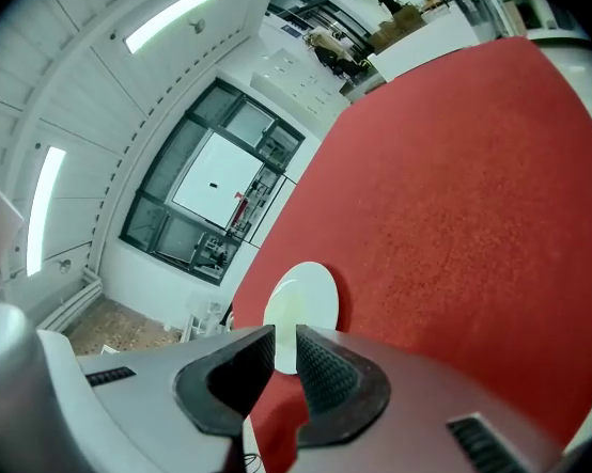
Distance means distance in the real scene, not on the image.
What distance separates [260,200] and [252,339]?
8.869 feet

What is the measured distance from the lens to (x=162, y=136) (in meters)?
1.86

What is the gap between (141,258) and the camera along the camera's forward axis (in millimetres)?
2015

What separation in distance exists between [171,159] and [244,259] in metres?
2.13

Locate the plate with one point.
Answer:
(305, 290)

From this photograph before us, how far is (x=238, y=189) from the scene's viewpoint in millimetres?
2226

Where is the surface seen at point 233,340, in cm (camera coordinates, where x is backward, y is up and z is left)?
(-7.4, -5.6, 3.4)

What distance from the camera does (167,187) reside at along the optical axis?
85.40 inches

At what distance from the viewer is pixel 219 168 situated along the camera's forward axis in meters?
2.08

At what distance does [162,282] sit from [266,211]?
86.18 inches

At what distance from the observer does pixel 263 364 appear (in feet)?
0.26

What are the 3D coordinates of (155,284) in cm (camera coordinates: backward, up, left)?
(-213.6, -79.2, 241.2)

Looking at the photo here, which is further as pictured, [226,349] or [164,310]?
[164,310]

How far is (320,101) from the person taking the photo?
2240 millimetres

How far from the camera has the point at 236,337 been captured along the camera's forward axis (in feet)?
0.25

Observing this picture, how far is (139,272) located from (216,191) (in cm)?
196.1

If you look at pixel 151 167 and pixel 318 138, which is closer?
pixel 151 167
